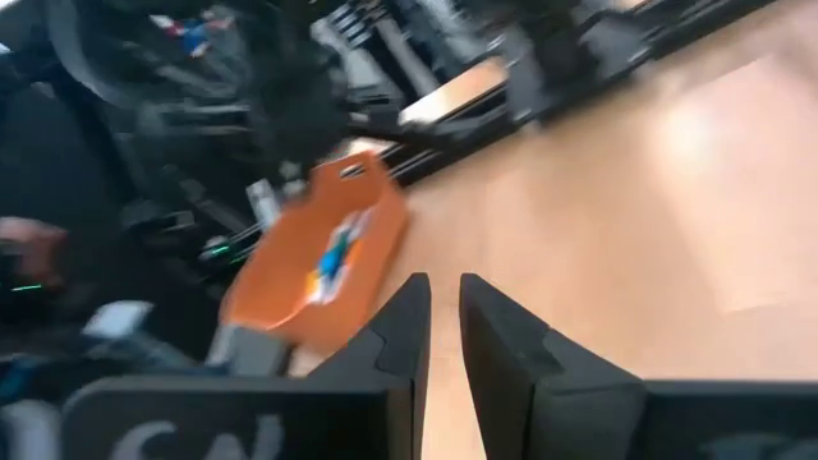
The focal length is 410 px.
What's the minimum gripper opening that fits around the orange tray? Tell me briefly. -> Something like 196 millimetres.
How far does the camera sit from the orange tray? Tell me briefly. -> Maybe 455 millimetres.
